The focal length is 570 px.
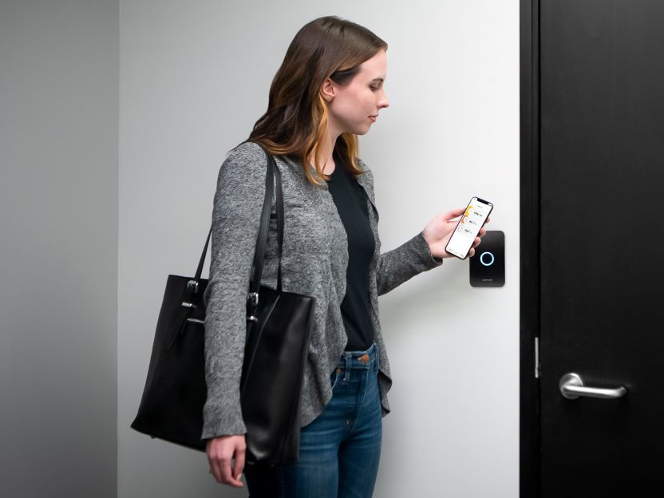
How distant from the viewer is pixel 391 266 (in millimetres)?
1347

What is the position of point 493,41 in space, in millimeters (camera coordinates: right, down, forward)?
(387, -498, 1362)

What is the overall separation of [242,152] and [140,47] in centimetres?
101

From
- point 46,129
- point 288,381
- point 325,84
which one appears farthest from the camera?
point 46,129

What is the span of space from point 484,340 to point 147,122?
1.23 m

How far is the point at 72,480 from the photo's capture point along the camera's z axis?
1708 millimetres

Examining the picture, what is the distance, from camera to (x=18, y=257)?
5.04 feet

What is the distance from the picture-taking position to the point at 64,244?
1668mm

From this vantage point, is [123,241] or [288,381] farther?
[123,241]

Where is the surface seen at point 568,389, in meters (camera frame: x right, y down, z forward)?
(0.52, 0.31, 1.26)

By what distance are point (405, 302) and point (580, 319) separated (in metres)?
0.42

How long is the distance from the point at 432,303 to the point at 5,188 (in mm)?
1151

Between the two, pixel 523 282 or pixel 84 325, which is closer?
pixel 523 282

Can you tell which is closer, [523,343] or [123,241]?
[523,343]

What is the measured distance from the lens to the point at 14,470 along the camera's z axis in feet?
5.02

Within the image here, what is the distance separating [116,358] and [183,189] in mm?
609

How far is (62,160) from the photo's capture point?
166 cm

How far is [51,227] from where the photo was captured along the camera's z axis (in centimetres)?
163

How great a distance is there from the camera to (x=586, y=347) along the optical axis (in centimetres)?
126

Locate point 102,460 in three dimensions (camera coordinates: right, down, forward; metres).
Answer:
(-0.73, 0.68, 1.82)

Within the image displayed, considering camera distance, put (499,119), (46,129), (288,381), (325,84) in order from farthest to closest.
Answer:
(46,129) → (499,119) → (325,84) → (288,381)

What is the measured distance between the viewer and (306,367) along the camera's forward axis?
103 cm

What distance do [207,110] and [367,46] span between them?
723 mm
